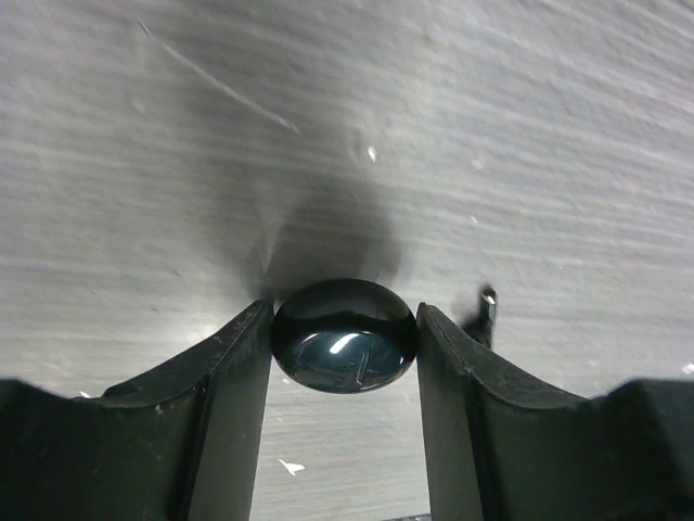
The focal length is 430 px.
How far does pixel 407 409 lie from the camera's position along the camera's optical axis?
0.228 m

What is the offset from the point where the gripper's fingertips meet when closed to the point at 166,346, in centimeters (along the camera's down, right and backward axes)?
(1.4, -6.3, -0.3)

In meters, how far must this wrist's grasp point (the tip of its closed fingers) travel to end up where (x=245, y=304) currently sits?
0.034

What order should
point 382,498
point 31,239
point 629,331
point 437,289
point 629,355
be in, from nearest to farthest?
point 31,239
point 437,289
point 629,331
point 629,355
point 382,498

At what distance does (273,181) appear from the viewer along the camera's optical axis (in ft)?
0.401

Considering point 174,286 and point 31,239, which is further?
point 174,286

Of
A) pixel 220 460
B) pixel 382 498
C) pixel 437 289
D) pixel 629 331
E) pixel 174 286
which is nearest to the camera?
pixel 220 460

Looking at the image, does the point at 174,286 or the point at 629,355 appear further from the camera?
the point at 629,355

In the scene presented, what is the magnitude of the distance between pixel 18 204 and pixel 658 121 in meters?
0.197

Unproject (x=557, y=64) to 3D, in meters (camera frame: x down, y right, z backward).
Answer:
(-0.057, 0.061, -0.121)

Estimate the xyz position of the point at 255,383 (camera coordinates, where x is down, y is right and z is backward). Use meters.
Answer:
(0.033, -0.025, -0.115)

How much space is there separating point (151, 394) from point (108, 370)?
103 mm

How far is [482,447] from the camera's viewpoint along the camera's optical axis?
0.232 feet

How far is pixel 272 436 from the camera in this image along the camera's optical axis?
0.692 feet

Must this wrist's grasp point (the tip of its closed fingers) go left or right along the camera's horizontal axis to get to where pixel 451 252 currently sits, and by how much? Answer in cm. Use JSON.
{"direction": "right", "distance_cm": 4.1}

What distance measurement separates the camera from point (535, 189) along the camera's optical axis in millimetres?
150

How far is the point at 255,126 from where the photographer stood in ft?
0.362

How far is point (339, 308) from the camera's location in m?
0.131

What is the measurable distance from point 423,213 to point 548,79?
2.11 inches

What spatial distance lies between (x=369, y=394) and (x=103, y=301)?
127 mm

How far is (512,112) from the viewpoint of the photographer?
0.127 m

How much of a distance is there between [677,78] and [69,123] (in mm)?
176

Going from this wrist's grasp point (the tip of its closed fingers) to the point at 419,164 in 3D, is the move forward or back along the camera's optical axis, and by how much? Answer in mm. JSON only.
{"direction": "back", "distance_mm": 19}

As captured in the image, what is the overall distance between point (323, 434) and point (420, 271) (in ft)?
0.372

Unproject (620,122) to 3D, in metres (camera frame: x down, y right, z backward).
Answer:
(-0.047, 0.091, -0.140)

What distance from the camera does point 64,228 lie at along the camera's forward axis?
115 millimetres

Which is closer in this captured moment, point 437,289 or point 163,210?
point 163,210
